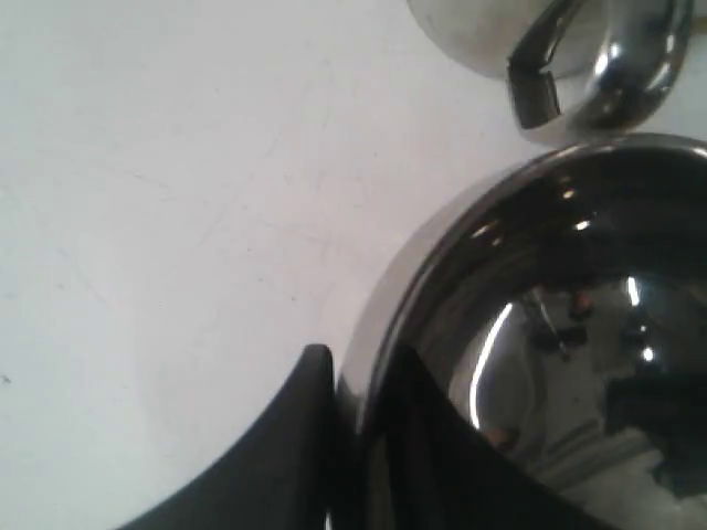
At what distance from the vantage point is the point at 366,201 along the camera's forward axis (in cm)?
16.1

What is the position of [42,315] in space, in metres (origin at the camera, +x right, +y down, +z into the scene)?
(-0.085, 0.020, 0.151)

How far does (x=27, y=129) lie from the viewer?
0.504 feet

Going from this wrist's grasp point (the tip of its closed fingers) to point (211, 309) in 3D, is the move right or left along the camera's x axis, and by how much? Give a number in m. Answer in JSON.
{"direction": "left", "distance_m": 0.042}

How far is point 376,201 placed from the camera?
0.529 ft

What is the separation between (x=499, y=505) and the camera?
6.3cm

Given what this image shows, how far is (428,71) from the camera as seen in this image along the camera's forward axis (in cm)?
16.5

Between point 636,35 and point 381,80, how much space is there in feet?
0.253

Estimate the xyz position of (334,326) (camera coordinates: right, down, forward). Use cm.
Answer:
(-0.5, 2.5, 15.8)

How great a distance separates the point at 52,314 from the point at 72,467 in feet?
0.137

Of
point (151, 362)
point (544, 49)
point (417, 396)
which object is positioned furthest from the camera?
point (151, 362)

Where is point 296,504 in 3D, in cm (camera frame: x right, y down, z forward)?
(-0.6, 3.1, 6.4)

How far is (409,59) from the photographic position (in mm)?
165

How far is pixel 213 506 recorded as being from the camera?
6.3 cm

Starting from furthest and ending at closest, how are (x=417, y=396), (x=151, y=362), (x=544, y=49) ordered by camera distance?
(x=151, y=362) → (x=544, y=49) → (x=417, y=396)

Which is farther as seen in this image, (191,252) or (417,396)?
(191,252)

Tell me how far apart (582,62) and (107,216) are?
14.8 centimetres

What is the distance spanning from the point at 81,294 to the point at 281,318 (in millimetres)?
55

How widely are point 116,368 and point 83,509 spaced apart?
0.125 feet

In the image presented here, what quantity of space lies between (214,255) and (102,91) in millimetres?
57

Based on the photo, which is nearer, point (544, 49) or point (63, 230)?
point (544, 49)

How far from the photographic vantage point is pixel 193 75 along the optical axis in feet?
0.520

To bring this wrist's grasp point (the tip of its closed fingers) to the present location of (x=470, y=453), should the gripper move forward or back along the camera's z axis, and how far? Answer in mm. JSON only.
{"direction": "back", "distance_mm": 44}

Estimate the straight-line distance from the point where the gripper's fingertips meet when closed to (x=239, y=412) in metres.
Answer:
0.051

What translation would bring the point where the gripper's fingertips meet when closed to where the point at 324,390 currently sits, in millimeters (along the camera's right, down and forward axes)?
(-6, -6, -25)

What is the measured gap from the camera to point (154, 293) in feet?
0.504

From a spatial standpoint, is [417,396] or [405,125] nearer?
[417,396]
